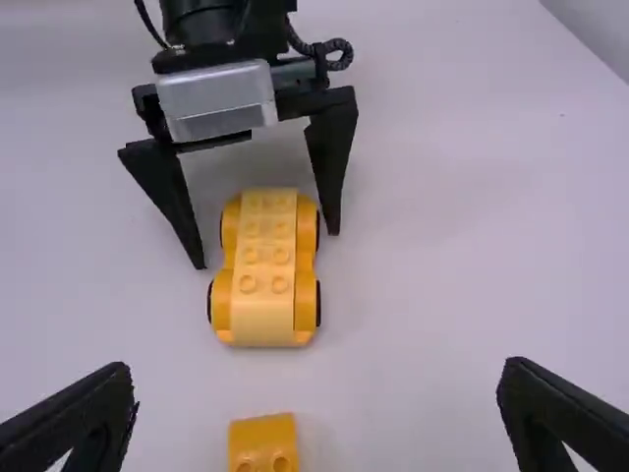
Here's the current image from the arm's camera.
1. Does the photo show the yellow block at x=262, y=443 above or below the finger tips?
below
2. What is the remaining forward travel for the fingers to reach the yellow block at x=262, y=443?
approximately 4.8 cm
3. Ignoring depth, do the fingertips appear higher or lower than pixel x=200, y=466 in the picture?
higher
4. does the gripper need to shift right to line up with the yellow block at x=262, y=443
no
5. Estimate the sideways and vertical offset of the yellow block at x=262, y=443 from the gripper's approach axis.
2.5 cm to the left; 8.9 cm down
